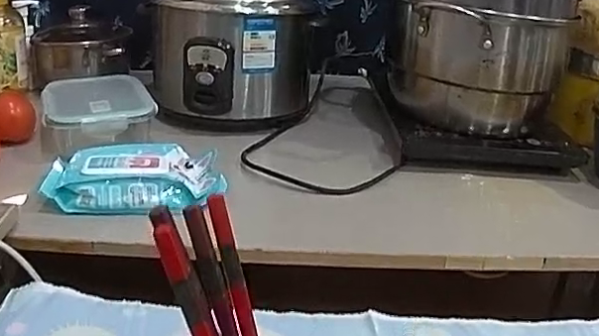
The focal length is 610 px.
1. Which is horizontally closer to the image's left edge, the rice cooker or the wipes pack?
The wipes pack
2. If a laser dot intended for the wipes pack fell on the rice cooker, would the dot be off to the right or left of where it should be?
Right
